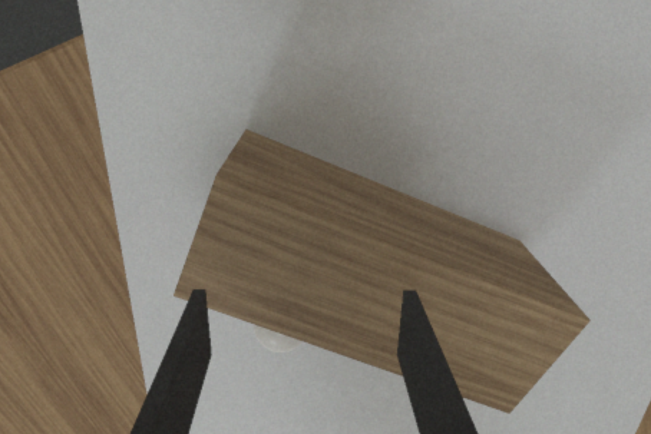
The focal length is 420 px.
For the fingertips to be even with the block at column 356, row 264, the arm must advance 3.1 cm.
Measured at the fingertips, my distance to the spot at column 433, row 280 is 5.4 cm.
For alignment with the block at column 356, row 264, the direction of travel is right.
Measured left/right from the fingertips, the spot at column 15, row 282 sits 15.4 cm left.
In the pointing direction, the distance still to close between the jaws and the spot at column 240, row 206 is 3.2 cm.
